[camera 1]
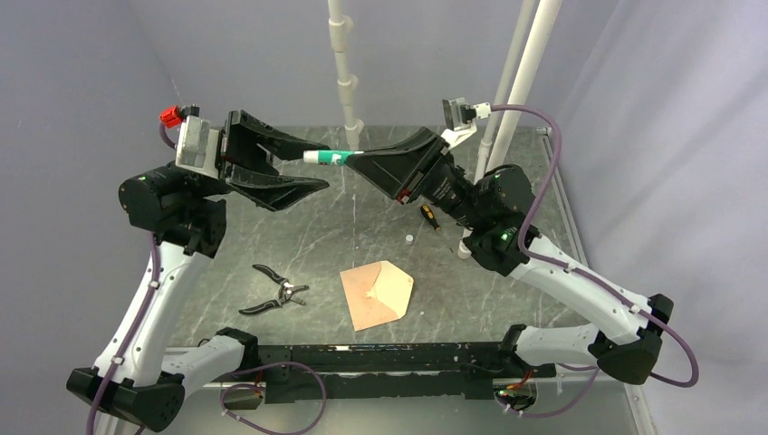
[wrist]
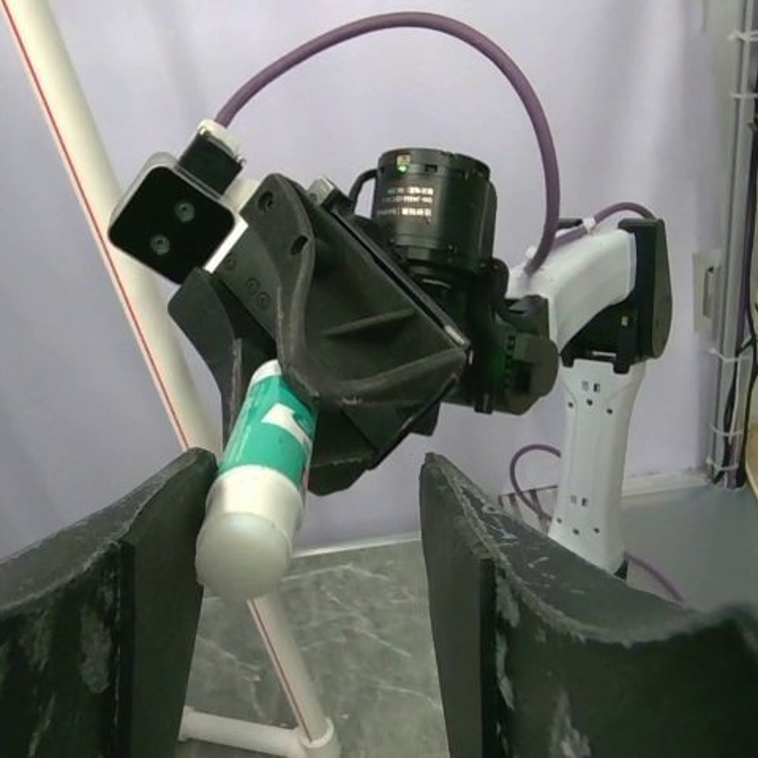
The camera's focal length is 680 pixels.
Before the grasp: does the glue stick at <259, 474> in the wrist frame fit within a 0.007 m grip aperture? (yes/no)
no
